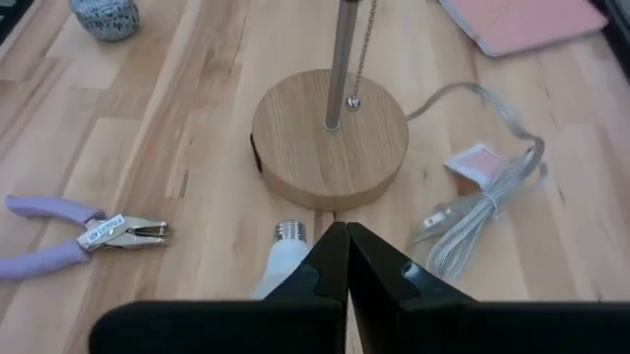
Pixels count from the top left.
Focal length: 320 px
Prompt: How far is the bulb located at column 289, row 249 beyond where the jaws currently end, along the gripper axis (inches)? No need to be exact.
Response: 4

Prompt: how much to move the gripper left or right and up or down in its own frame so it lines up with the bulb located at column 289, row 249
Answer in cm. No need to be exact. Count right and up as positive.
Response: (-3, -7)

